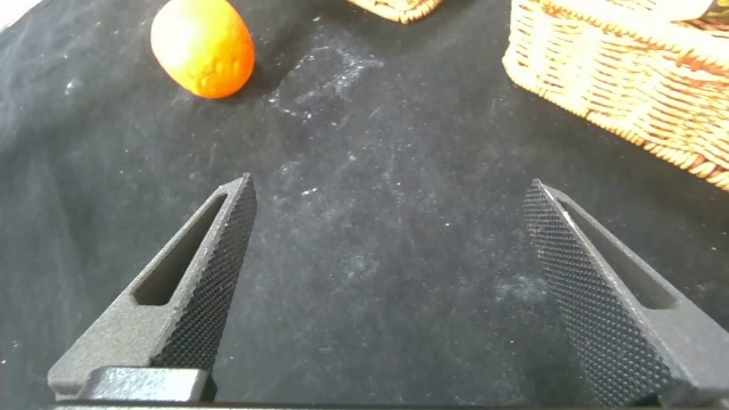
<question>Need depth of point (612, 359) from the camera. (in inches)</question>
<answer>3.3 in</answer>
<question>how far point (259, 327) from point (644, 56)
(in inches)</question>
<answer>9.2 in</answer>
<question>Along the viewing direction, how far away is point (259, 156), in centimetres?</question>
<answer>27.7 cm</answer>
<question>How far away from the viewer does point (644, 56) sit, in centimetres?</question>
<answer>15.7 cm</answer>
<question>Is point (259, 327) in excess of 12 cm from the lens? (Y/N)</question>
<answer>Y</answer>
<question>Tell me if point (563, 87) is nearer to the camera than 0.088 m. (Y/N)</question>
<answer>N</answer>
